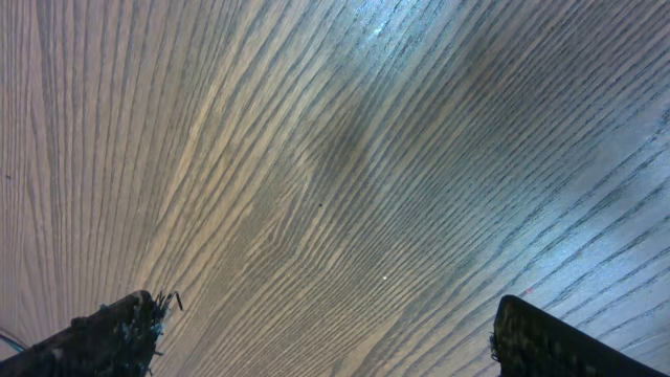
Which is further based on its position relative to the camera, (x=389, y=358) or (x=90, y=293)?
(x=90, y=293)

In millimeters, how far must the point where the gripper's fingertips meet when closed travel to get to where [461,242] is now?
101

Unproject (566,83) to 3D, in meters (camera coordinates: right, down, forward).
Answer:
(0.090, -0.040, 0.129)

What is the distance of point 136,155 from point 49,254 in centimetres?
18.7

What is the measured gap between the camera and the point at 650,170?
13.2 centimetres

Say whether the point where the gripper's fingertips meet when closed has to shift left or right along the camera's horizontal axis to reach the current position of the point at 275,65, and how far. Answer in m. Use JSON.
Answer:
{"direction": "left", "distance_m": 0.027}

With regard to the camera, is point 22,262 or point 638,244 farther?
point 22,262

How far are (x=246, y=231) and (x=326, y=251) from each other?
5.5 cm

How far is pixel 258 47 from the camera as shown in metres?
0.17

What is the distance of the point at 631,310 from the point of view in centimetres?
15.6

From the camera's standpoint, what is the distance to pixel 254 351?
27.0cm

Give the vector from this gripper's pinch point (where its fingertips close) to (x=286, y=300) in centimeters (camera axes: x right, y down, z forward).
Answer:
(-3.1, 4.3, 13.8)

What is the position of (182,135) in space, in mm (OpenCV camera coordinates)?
(-90, -31, 204)

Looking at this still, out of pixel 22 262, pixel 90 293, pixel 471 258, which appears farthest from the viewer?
pixel 22 262

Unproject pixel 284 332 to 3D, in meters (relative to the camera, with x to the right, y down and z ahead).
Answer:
(-0.035, 0.107, 0.248)

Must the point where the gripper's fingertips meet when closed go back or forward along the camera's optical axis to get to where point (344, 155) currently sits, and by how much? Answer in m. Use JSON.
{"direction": "forward", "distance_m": 0.079}

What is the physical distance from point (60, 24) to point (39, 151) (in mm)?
110

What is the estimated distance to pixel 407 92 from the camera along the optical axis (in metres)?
0.15

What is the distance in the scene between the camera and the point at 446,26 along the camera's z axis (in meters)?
0.14

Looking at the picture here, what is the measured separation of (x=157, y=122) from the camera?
0.21 metres

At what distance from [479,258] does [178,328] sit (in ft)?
0.85

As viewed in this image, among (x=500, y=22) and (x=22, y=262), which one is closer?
(x=500, y=22)

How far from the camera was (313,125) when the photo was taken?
0.567 feet

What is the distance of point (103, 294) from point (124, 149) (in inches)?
6.77

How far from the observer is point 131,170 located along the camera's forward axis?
233 millimetres

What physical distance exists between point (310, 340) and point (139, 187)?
0.531 ft

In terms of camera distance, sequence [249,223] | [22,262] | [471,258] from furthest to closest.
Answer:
[22,262]
[249,223]
[471,258]
